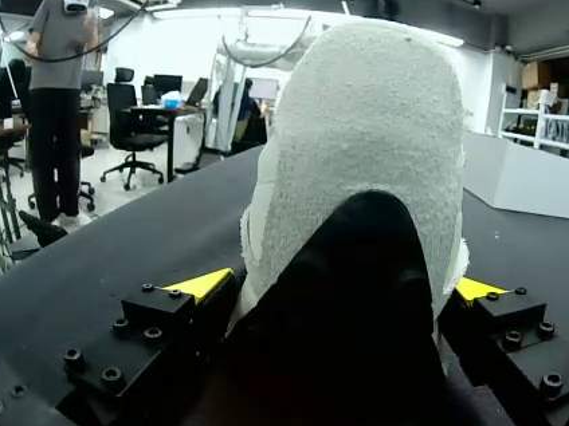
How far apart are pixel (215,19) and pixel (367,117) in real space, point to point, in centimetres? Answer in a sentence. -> I'd say 552 cm.
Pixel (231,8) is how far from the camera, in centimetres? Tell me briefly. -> Approximately 397 cm.
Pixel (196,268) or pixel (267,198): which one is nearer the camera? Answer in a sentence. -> Pixel (267,198) is closer to the camera.
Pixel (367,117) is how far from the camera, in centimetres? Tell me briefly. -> About 7 cm.
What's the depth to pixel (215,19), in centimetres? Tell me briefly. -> Estimated at 418 cm.
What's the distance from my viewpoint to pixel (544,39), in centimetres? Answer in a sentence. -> I'd estimate 230 cm.
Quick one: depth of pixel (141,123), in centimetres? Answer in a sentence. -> Pixel (141,123) sits about 245 cm away.
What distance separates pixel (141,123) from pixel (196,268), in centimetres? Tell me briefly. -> 281 cm
